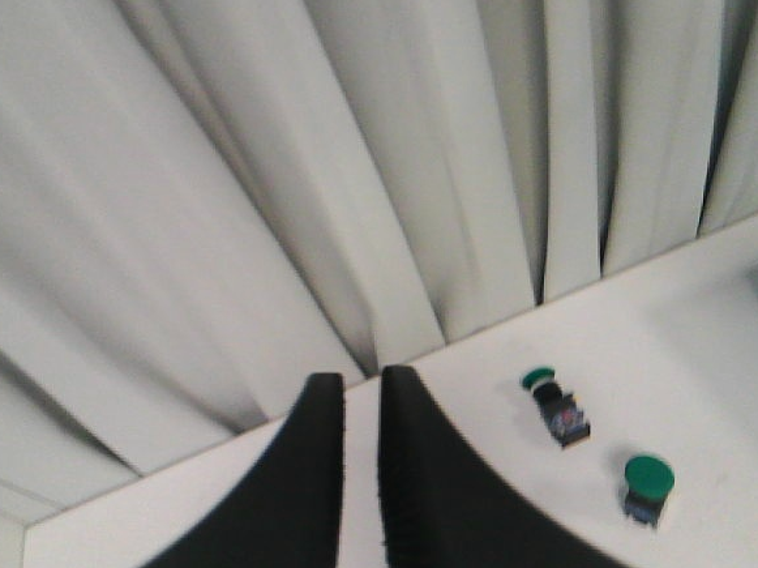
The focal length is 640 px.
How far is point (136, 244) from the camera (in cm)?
52.9
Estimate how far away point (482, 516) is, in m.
0.07
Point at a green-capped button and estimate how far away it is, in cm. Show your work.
Pixel: (649, 475)
Edge pixels: (640, 494), (658, 459)
Size in the image = sqrt((658 - 640)^2 + (494 - 459)^2) = 39 px
Actual size ≈ 3.3 cm
Distance = focal length * actual size / size in the image = 640 * 3.3 / 39 = 54.2 cm
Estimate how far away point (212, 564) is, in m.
0.06
